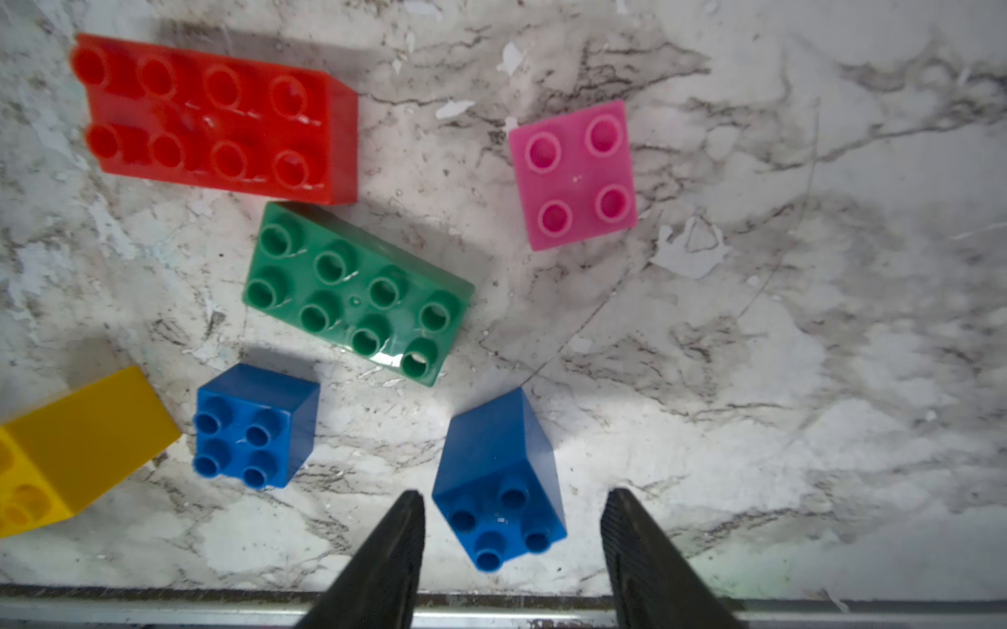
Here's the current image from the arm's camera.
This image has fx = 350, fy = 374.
- Seen from the camera, does reaching the green brick at <337, 282> from its right put the hand between the yellow brick at <92, 424> and the green brick at <337, 282>?
- No.
- For a person standing opposite the camera and facing it, which side of the pink brick at <568, 151> is the yellow brick at <92, 424> on from their point of view, right or left?
- Right.
- Pushing it toward the image centre, which direction does the green brick at <337, 282> go: left or right?
- Right.
